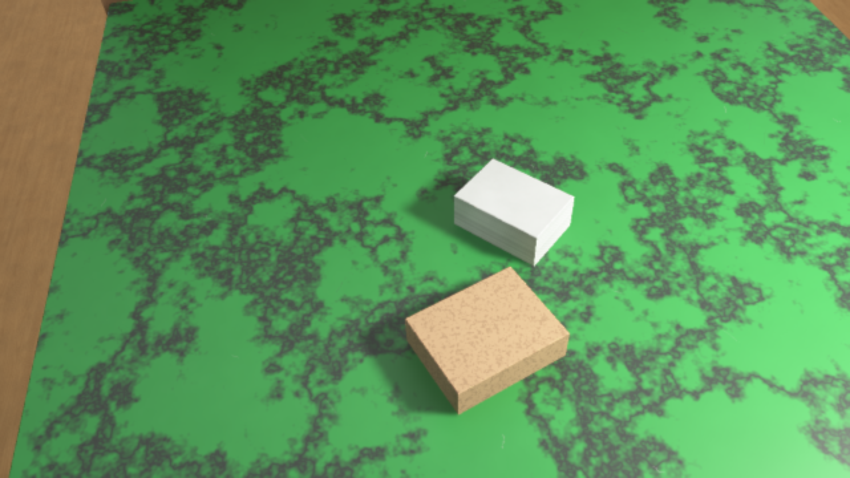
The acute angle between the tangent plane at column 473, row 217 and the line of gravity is 0 degrees.
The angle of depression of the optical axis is 48 degrees.
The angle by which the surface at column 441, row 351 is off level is 0 degrees.
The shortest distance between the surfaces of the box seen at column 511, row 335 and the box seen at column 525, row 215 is 39 mm.
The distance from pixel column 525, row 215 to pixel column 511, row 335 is 138 mm.
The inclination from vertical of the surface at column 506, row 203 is 90 degrees.
